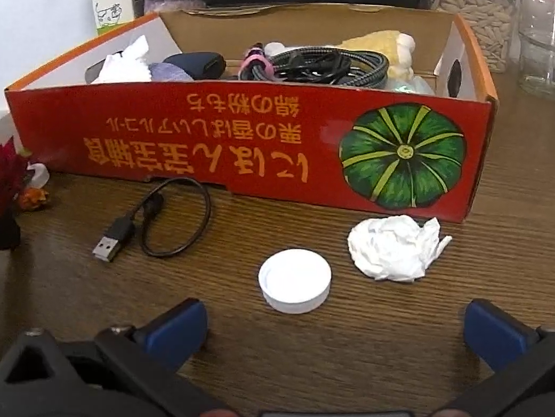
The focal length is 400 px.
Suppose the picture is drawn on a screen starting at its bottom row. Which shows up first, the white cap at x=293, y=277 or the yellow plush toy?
the white cap
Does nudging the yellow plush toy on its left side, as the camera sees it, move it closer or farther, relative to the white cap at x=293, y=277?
farther
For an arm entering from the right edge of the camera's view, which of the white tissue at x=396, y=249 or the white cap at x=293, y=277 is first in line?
the white tissue
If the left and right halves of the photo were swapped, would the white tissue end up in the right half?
no
